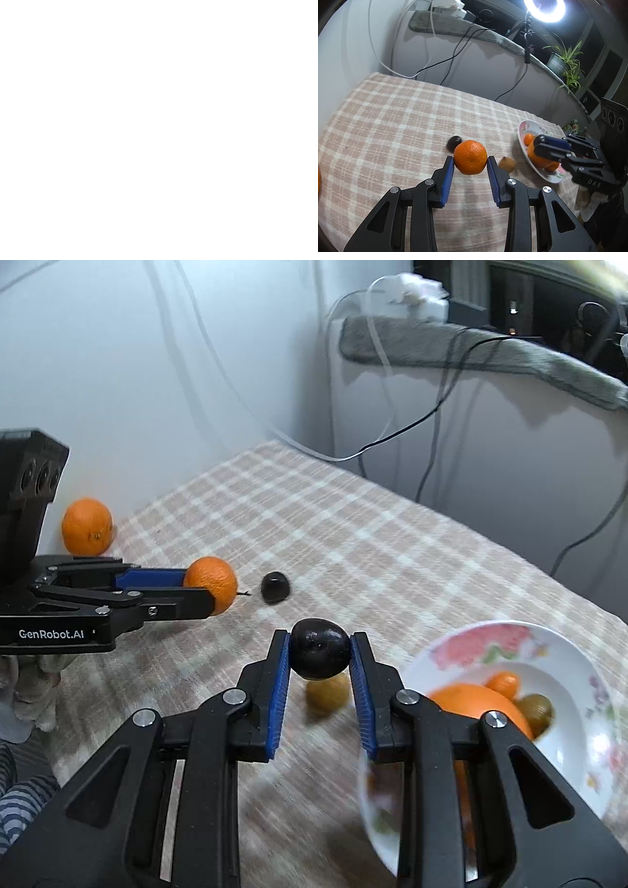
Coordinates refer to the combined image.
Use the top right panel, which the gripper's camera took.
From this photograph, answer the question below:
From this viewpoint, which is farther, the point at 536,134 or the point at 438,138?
the point at 536,134

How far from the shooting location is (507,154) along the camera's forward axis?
0.229 metres

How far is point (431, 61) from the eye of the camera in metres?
0.373

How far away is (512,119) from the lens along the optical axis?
325 millimetres

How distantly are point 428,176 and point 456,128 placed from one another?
0.106 meters

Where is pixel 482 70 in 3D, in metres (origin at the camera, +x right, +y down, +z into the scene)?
(0.046, -0.228, 0.424)

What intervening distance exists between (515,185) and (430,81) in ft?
1.552

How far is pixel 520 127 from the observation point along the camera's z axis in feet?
0.850

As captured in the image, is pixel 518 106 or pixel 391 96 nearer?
pixel 391 96

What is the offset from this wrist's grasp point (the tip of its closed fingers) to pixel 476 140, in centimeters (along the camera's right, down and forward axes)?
(1.0, -1.4, 8.9)

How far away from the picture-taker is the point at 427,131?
0.619ft

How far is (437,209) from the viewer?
4.58 inches

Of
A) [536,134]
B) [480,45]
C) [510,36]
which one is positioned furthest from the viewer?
[510,36]

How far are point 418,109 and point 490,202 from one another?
0.665 ft

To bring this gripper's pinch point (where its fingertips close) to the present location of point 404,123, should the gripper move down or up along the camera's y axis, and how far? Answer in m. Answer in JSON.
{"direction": "up", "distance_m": 0.044}

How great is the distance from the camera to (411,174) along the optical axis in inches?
5.22

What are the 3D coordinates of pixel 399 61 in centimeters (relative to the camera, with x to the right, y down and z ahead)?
(-27.4, -25.8, 34.3)

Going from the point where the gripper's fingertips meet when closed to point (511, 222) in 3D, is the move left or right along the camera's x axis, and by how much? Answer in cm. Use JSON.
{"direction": "right", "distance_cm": 2.2}

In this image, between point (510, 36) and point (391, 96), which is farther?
point (510, 36)

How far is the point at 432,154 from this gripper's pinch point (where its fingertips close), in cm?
6.6

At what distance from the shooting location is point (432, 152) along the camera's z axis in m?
0.169

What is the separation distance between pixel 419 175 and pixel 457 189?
0.176 ft

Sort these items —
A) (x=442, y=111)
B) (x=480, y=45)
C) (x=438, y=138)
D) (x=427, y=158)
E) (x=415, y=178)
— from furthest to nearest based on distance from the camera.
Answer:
(x=480, y=45) → (x=442, y=111) → (x=438, y=138) → (x=427, y=158) → (x=415, y=178)

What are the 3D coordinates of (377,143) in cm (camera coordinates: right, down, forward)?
(-13.6, 2.2, 13.4)

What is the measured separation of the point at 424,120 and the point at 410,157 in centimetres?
7.8

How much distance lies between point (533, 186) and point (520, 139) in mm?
102

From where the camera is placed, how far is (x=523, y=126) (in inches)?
10.82
